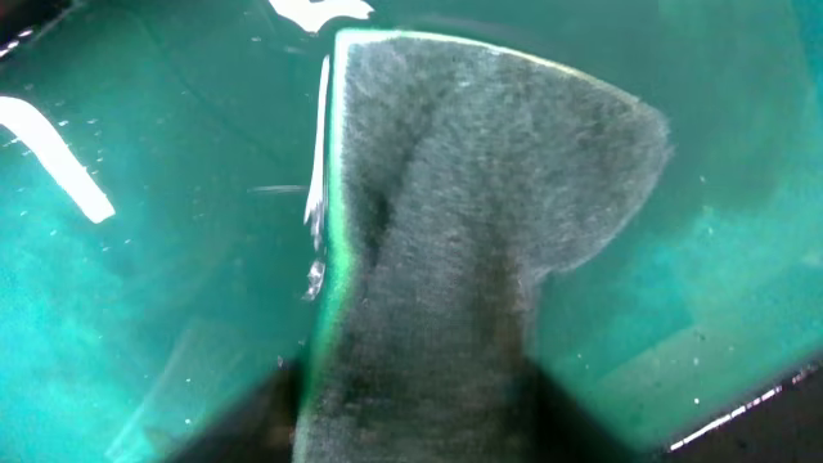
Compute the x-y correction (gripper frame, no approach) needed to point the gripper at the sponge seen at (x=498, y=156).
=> 1.8 cm to the right, 4.9 cm up
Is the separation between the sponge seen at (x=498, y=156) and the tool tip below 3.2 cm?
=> no
